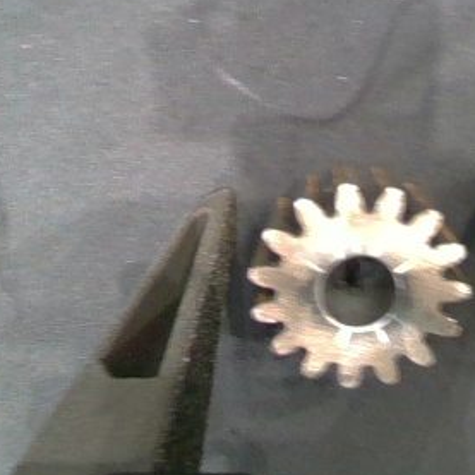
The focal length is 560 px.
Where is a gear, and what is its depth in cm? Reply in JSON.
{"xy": [360, 285], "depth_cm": 11.2}
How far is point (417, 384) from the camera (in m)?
0.140
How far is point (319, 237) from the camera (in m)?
0.101
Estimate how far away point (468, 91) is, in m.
0.119
